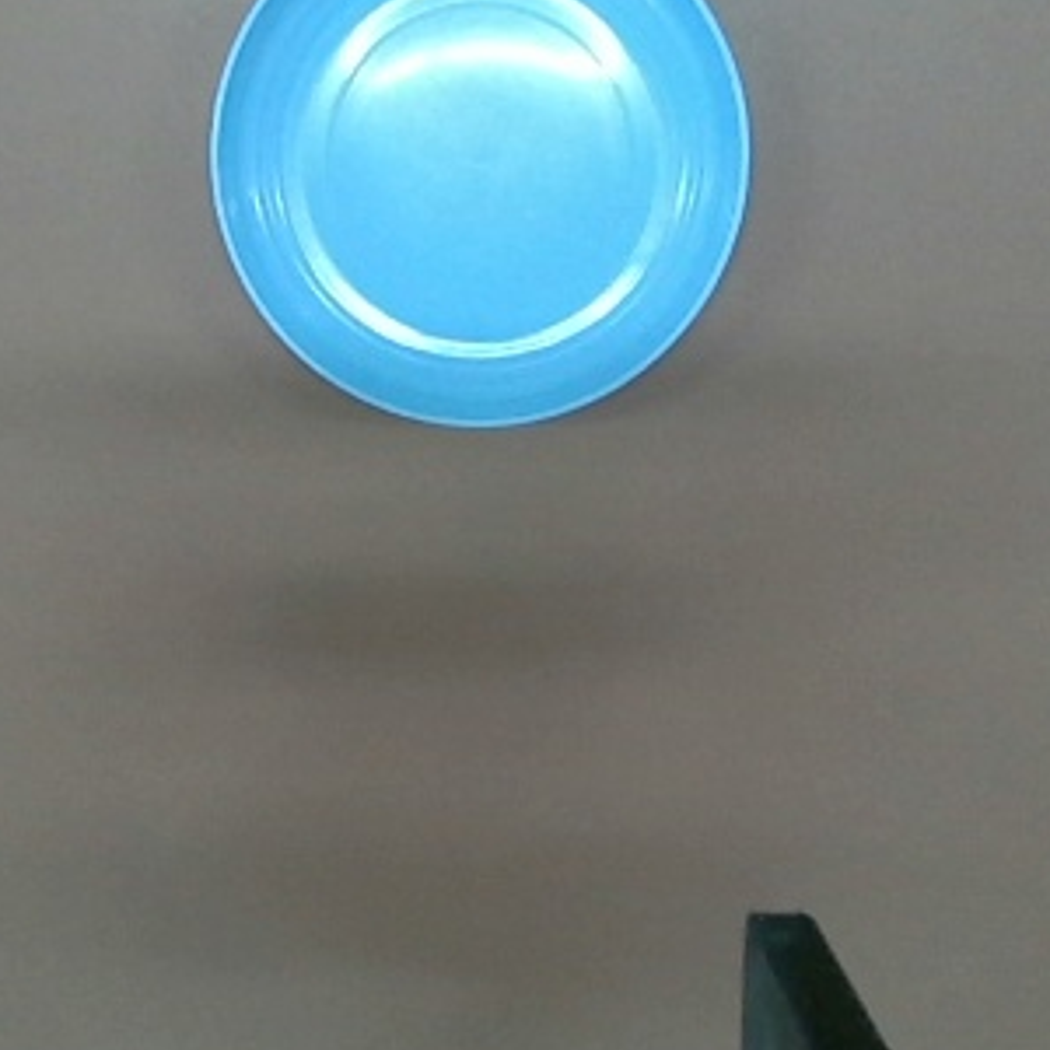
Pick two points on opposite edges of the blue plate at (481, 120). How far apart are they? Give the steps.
Real size ≈ 19.6 cm
Edge pixels: (215, 154), (747, 154)
Size in pixels = 747 - 215 = 532 px
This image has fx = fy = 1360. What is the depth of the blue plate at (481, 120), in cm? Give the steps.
Distance = focal length · real size / size in pixels = 1360 · 19.6 / 532 = 50.1 cm
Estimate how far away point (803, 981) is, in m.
0.13
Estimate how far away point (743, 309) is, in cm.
52.9
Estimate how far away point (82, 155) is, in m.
0.53
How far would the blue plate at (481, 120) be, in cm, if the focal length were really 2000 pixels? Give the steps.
Distance = focal length · real size / size in pixels = 2000 · 19.6 / 532 = 73.7 cm
